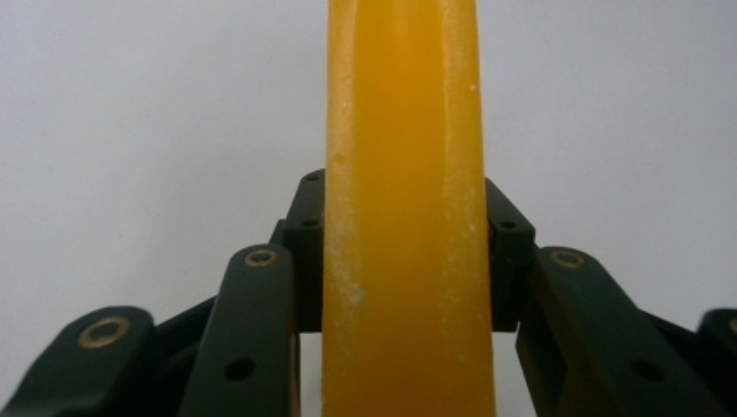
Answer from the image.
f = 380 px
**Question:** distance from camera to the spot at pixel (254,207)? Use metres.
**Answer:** Roughly 0.170 metres

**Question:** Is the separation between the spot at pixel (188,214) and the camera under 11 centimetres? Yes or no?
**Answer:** No

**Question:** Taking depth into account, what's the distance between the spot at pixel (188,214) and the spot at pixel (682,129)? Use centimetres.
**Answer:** Roughly 23.8 centimetres

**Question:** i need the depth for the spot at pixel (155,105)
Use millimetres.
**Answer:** Roughly 178 millimetres

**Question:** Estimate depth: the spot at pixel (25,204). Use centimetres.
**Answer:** Roughly 16.7 centimetres

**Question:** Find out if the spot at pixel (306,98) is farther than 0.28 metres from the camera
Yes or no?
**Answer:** No

